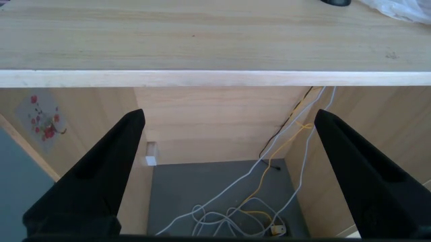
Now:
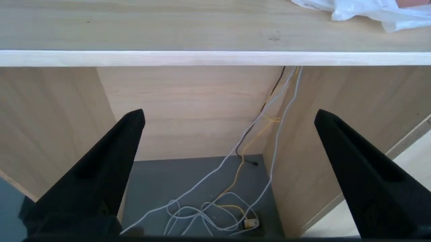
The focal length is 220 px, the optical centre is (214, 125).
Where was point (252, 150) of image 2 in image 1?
[278, 155]
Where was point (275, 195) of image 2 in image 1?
[300, 201]
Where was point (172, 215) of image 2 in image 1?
[197, 221]
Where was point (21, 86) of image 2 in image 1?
[80, 95]
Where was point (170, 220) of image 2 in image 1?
[196, 226]
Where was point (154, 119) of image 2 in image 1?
[182, 123]
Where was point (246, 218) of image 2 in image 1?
[273, 225]
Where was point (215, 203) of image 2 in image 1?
[240, 208]
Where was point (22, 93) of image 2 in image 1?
[81, 102]
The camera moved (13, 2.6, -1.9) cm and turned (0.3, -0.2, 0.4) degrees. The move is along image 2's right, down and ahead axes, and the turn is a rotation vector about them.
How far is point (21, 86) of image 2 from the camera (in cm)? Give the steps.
In image 1: (80, 95)
Lens distortion: small
Corrected for the turn = (80, 95) rotated by (-0.3, 0.2, -0.4) degrees = (81, 97)
Disparity in x = 81 − 21 = 60 px
Pixels from centre = 81 − 214 = -133 px
Depth = (focal length × move right − pixels from centre × move ahead) / disparity = (220 × 13 − (-133) × (-1.9)) / 60 = (2860 − 252.7) / 60 = 2607.3 / 60 = 43.5 cm
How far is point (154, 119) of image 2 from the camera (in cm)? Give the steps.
In image 1: (182, 123)
Lens distortion: small
Corrected for the turn = (182, 123) rotated by (-0.3, 0.2, -0.4) degrees = (183, 124)
Disparity in x = 183 − 154 = 29 px
Pixels from centre = 183 − 214 = -31 px
Depth = (focal length × move right − pixels from centre × move ahead) / disparity = (220 × 13 − (-31) × (-1.9)) / 29 = (2860 − 58.9) / 29 = 2801.1 / 29 = 96.6 cm
